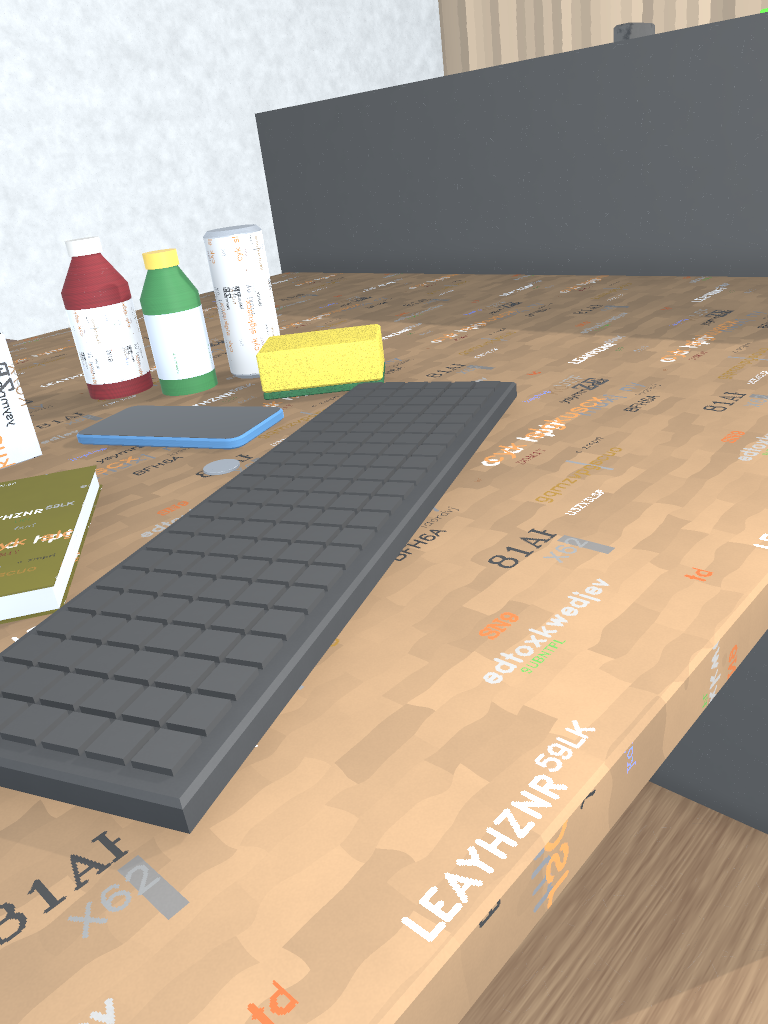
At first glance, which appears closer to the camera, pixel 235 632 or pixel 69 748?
pixel 69 748

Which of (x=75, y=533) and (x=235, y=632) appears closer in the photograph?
(x=235, y=632)

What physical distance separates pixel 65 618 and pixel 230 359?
1.498ft

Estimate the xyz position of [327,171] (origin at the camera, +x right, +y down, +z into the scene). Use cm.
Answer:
(-9.0, -54.5, 127.9)

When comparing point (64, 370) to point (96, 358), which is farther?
point (64, 370)

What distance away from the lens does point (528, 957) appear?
3.476 feet

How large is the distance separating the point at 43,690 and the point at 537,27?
427.2 centimetres

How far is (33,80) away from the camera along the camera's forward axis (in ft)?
9.094

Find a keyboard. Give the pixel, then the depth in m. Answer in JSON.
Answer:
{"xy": [230, 607], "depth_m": 0.337}

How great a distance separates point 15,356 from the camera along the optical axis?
3.325 feet

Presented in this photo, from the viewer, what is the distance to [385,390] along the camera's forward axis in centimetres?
60.6

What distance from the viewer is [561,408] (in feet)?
1.873

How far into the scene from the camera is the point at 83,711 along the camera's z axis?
0.287 meters

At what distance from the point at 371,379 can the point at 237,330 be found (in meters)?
0.151

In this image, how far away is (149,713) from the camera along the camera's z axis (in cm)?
27.7

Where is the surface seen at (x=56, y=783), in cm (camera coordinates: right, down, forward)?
(-10.7, 8.9, 26.0)

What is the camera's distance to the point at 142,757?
0.257 m

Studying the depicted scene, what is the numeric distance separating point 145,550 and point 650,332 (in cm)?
52.9
